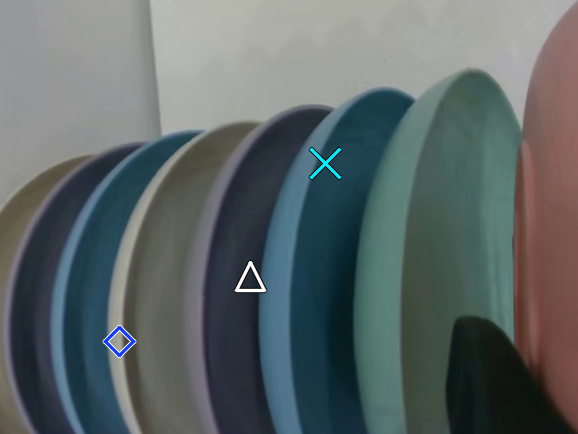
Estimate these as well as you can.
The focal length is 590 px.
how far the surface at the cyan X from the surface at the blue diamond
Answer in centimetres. 10.3
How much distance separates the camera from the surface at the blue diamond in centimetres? 22.6
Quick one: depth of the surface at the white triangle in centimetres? 22.3
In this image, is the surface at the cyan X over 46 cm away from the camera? no
